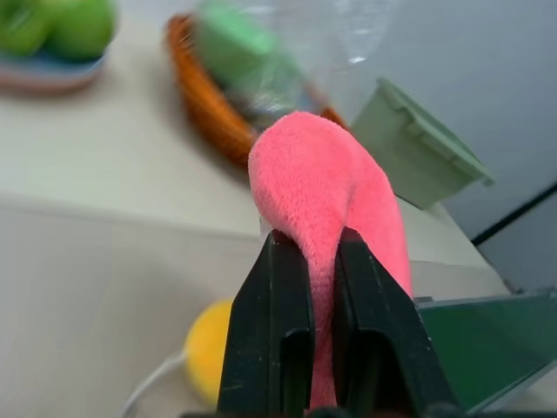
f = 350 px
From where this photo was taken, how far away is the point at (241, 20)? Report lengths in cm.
32.1 centimeters
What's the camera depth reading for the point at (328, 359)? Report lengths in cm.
7.2 centimeters
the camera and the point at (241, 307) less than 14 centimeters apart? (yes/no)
Yes
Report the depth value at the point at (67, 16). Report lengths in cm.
25.8 centimeters
